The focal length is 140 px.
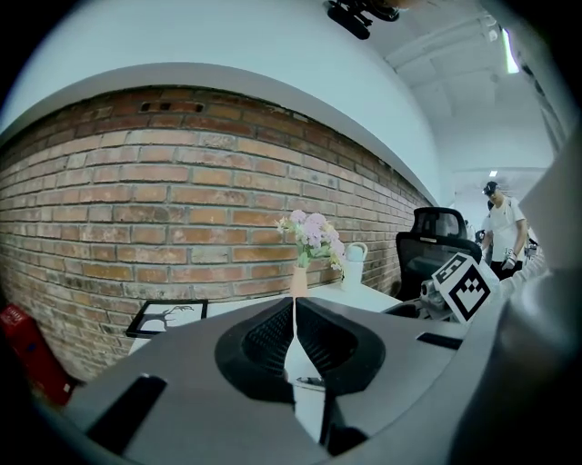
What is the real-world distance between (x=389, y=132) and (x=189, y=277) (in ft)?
3.428

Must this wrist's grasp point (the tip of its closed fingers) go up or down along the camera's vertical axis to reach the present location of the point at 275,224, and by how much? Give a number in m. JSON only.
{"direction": "up", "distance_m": 0.072}

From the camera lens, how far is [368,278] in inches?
29.64

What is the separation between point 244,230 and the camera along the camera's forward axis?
408 millimetres

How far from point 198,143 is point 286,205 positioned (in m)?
0.344

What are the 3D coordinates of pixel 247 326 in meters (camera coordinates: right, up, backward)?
(-0.023, -0.049, -0.060)

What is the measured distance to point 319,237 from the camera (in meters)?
0.327

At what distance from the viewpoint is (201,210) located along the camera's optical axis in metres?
0.347

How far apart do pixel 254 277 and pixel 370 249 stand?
2.152 feet

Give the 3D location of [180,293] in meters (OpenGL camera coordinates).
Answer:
(-0.335, -0.192, -0.325)

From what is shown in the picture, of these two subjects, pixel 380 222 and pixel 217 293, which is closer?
pixel 217 293

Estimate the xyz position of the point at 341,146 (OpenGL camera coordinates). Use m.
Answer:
(0.234, 0.397, -0.569)

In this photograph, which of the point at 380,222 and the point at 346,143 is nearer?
the point at 346,143

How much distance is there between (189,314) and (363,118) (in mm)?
891

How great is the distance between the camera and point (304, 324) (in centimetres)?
8.6

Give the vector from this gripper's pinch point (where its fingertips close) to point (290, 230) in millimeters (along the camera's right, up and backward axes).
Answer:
(-11, 54, -266)

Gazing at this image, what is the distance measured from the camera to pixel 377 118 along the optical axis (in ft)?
1.541

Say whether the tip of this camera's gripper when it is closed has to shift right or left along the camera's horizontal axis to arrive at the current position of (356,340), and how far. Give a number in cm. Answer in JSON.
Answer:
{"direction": "right", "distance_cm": 2.1}

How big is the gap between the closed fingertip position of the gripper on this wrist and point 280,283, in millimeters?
396

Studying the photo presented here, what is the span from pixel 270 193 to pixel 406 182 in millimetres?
1256

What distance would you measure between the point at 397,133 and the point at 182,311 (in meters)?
1.218

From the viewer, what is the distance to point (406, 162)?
646 millimetres

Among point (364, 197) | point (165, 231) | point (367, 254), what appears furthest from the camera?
point (367, 254)

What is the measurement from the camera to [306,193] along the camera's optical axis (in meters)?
0.500

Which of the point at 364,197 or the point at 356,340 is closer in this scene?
the point at 356,340

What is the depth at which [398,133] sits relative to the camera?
572 millimetres

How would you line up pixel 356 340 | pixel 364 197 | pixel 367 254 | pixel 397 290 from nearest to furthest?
pixel 356 340, pixel 364 197, pixel 367 254, pixel 397 290
